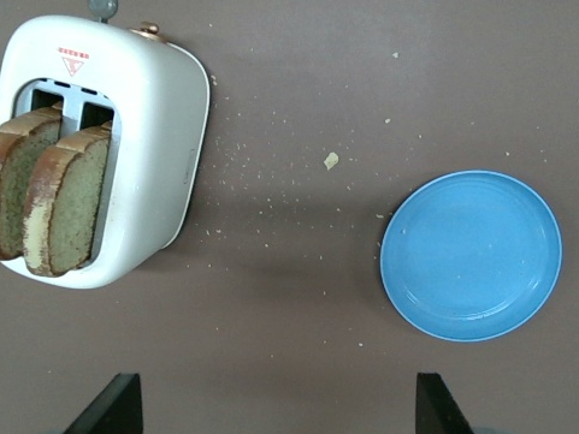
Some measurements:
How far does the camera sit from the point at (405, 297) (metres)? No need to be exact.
About 0.53 metres.
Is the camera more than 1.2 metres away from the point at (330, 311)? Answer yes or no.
No
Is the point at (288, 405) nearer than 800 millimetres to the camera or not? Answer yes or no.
Yes
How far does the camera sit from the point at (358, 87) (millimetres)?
It's about 496 millimetres away.
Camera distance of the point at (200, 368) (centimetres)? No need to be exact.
Close to 59 centimetres.
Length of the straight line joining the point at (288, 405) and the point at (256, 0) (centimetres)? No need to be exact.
About 48 centimetres.
